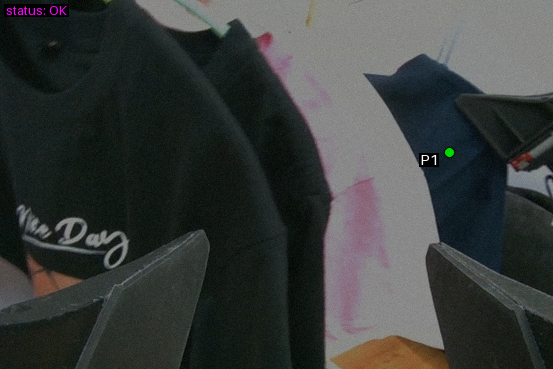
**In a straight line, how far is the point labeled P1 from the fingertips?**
30.1 cm

